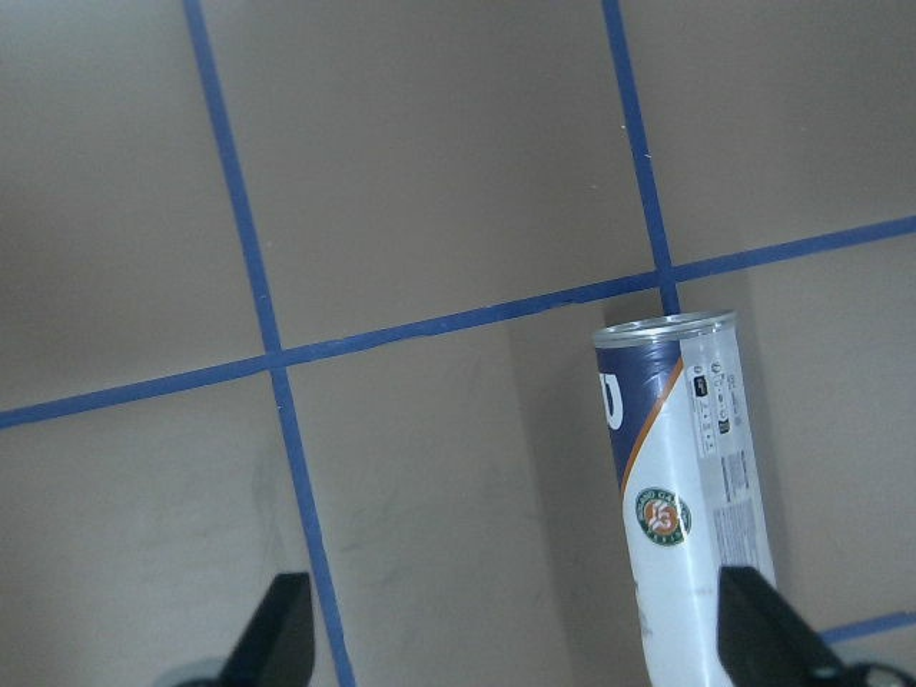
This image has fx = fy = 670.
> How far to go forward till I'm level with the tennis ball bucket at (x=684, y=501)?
approximately 16.9 cm
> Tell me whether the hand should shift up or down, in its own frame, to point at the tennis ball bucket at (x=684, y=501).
down
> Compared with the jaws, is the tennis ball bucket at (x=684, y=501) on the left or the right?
right
